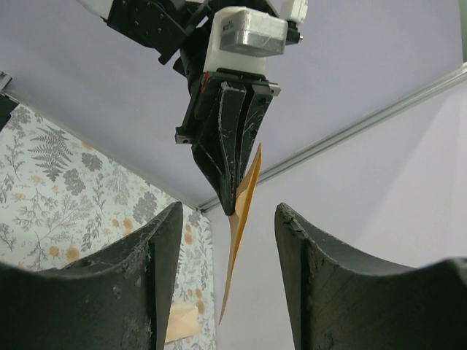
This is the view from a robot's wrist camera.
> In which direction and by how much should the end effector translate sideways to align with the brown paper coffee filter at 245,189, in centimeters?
1.4 right
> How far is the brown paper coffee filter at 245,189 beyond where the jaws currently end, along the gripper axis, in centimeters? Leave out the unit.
6.6
